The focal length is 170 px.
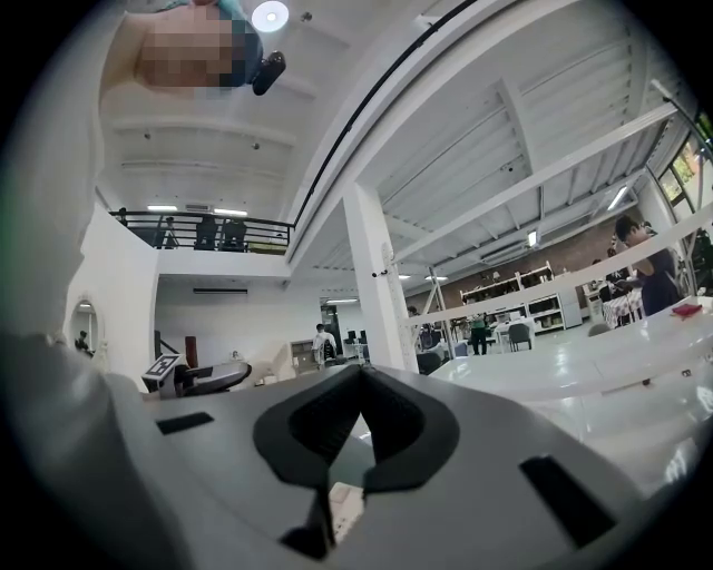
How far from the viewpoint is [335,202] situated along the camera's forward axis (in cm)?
159.4

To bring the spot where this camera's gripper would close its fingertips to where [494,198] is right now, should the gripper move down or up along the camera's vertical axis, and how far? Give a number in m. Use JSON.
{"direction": "up", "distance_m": 0.427}

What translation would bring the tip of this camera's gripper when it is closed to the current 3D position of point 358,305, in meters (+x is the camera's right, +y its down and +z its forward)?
(0.001, 0.781, 6.244)

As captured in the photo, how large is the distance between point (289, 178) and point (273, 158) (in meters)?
0.874

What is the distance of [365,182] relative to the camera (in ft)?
4.403

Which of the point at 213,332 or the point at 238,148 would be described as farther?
the point at 238,148

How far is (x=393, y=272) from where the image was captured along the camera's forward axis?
1.130 meters

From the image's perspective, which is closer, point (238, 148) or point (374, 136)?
point (374, 136)

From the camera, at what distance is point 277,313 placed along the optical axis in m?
4.051

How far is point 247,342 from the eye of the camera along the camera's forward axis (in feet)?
11.417

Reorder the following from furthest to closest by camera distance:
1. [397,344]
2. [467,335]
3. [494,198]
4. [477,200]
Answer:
[467,335]
[477,200]
[397,344]
[494,198]

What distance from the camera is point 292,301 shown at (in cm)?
434.0

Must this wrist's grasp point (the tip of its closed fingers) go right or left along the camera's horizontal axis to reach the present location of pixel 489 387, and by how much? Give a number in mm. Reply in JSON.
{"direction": "right", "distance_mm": 646}

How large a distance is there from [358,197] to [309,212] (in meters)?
0.981

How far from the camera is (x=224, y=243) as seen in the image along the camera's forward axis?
305.0cm

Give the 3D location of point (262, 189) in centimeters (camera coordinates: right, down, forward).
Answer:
(-349.7, -343.0, 520.2)

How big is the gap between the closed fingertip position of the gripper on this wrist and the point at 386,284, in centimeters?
103.2

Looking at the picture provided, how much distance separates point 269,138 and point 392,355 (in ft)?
19.288

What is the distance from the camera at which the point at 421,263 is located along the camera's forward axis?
1.304 meters

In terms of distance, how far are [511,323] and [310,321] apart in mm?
4968

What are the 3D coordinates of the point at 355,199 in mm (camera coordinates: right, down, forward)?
(-19, -685, 1291)

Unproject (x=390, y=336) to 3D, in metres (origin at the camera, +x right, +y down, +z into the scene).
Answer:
(0.200, 0.331, 1.014)

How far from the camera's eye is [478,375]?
0.801 meters

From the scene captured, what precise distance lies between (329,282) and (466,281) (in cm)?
423.0

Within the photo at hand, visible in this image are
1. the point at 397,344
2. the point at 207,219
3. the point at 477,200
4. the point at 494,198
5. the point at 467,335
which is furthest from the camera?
the point at 467,335

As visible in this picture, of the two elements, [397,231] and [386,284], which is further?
[397,231]

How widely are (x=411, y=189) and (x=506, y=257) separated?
158.64 inches
